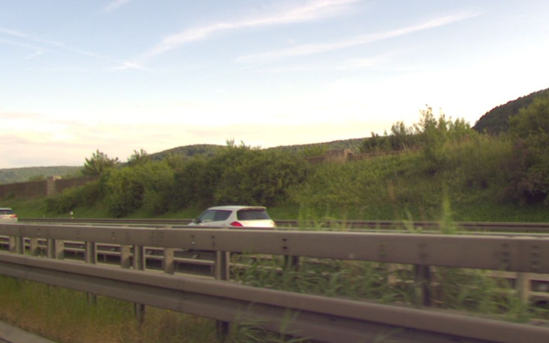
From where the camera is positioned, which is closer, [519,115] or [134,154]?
[519,115]

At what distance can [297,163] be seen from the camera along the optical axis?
4147 cm

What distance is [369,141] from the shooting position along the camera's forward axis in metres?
42.1

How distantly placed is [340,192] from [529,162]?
14297mm

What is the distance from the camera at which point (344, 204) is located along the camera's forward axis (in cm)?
3456

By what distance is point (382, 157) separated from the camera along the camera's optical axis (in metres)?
38.8

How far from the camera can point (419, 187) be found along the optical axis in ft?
102

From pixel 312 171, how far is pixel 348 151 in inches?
120

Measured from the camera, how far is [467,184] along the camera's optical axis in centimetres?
2873

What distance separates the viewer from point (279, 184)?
39.3 meters

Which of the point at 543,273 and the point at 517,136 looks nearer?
the point at 543,273

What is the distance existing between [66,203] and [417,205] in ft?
164

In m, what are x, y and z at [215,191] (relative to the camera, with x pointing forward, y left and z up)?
(44.26, 4.31, -1.54)

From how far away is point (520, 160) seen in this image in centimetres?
2387

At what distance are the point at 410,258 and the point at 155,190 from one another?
5181cm

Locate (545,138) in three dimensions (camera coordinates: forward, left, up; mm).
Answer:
(24431, -12319, 1525)

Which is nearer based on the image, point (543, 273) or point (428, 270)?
point (543, 273)

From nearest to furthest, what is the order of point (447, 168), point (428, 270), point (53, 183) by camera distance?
1. point (428, 270)
2. point (447, 168)
3. point (53, 183)

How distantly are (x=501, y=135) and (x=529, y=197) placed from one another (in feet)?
27.9

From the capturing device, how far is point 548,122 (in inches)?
995

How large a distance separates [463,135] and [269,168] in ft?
43.8

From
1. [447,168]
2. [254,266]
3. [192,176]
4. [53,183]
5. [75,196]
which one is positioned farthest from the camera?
[53,183]

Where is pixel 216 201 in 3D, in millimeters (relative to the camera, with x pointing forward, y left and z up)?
(41586, 3934, -2150)
